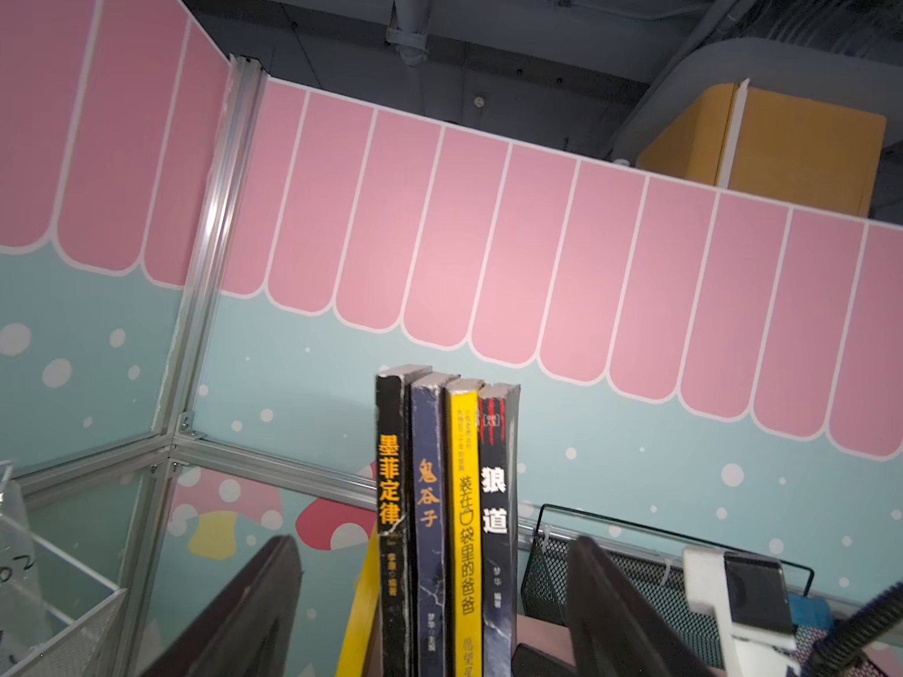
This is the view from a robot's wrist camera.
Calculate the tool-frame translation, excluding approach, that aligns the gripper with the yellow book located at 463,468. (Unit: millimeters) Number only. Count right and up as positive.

(+18, -49)

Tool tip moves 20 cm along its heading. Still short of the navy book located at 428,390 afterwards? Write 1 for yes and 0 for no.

0

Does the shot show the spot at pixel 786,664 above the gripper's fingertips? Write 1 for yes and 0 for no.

0

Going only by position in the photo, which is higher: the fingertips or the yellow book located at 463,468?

the yellow book located at 463,468

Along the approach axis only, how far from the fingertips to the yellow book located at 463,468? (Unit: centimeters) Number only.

7.9

